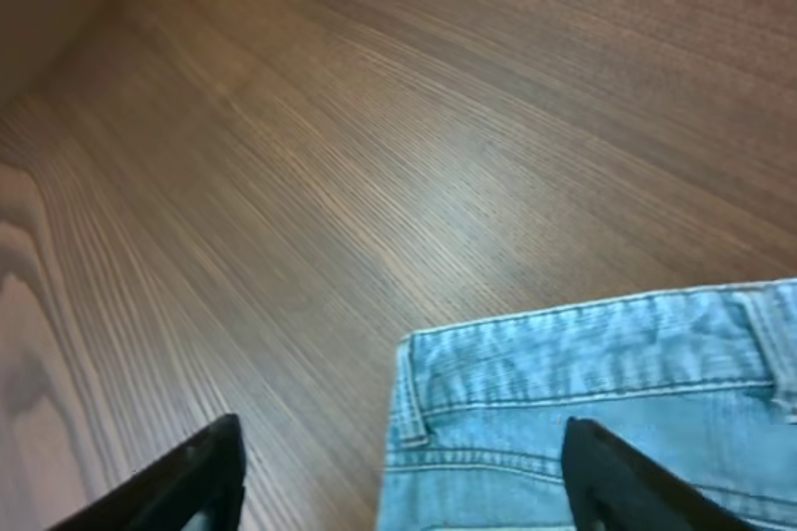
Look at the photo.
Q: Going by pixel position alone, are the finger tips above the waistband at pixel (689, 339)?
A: No
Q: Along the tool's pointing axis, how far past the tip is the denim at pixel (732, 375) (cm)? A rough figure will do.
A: 7cm
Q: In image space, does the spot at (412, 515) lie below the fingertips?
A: Yes
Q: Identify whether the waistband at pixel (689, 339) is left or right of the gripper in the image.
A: Right
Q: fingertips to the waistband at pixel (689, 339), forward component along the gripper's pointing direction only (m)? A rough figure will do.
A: 0.08m
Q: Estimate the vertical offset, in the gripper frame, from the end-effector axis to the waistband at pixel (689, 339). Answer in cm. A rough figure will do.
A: 3cm down
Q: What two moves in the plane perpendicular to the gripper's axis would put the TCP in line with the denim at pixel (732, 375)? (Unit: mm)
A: 115mm to the right; 37mm down
